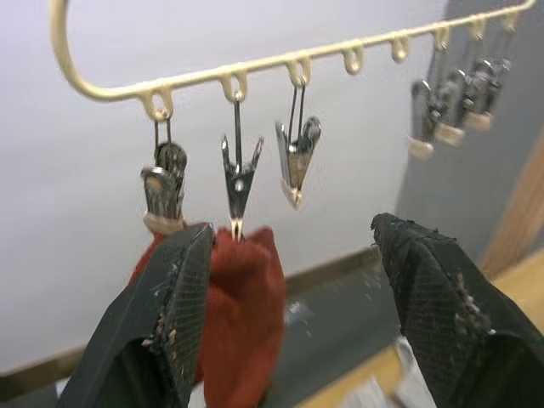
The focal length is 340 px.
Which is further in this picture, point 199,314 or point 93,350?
point 199,314

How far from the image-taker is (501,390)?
0.198 feet

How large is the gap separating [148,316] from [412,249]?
2.40 inches

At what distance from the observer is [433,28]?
0.690ft

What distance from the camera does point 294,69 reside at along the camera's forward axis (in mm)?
184

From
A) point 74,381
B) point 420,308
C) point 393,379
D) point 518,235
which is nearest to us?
point 74,381

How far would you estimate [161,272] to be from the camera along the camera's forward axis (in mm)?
70

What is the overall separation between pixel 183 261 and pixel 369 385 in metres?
0.30

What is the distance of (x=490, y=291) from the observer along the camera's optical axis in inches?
2.54

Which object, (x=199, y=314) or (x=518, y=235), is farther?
(x=518, y=235)

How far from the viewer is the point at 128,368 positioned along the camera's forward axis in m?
0.06

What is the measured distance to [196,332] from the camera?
0.08 m

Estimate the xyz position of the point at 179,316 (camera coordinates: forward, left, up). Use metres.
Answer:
(0.069, 0.019, -0.024)

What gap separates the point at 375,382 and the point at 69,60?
13.26 inches

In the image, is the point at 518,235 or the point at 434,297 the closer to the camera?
the point at 434,297

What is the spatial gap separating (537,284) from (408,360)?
0.714 ft

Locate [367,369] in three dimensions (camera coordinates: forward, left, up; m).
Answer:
(0.319, -0.094, -0.162)

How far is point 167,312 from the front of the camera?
64 millimetres

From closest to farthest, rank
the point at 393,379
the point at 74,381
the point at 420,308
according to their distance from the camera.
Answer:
the point at 74,381, the point at 420,308, the point at 393,379

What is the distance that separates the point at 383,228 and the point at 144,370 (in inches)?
2.82

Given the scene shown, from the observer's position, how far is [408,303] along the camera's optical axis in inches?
3.20

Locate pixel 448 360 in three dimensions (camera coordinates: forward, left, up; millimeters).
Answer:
(67, -36, -32)
